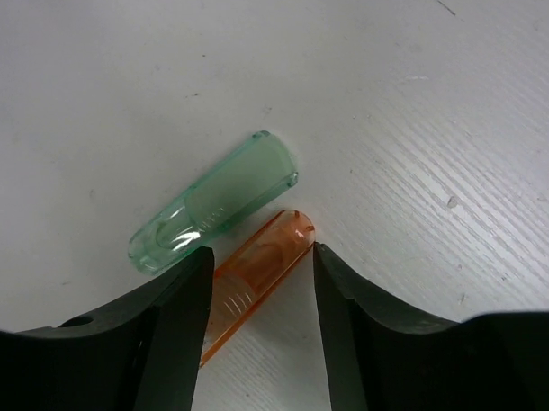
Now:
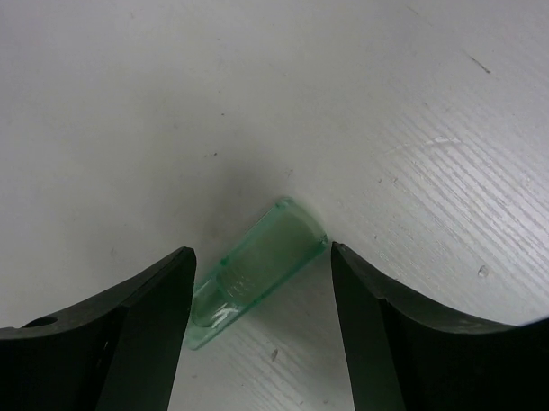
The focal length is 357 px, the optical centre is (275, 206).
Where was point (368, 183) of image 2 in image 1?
[341, 119]
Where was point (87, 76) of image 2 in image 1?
[71, 21]
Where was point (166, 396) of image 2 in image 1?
on the gripper
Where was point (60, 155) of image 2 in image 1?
[41, 98]
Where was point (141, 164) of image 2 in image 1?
[123, 105]
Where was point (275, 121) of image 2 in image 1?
[254, 62]
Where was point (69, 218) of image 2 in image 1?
[49, 161]
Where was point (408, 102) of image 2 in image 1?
[377, 43]
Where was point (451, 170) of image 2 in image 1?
[417, 105]
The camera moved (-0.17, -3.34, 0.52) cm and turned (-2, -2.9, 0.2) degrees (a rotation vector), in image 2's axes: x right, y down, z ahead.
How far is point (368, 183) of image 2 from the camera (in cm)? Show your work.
Same point in image 1: (341, 119)
Lens distortion: small
Without the rotation = (341, 119) rotated by (2, 2.9, -0.2) degrees = (360, 104)
Disparity in y = 104 - 183 = -79 px
Pixels from centre = 104 - 206 = -102 px
Depth = (focal length · move down - pixels from centre · move ahead) / disparity = (357 · (-3.34) - (-102) · 0.52) / (-79) = (-1192.38 - (-53.04)) / (-79) = -1139.34 / (-79) = 14.4 cm
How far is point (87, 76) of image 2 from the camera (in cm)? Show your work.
Same point in image 1: (71, 21)
Lens distortion: small
Without the rotation = (71, 21) rotated by (2, 2.9, -0.2) degrees = (90, 11)
Disparity in y = 11 - 76 = -65 px
Pixels from centre = 11 - 206 = -195 px
Depth = (focal length · move down - pixels from centre · move ahead) / disparity = (357 · (-3.34) - (-195) · 0.52) / (-65) = (-1192.38 - (-101.4)) / (-65) = -1090.98 / (-65) = 16.8 cm
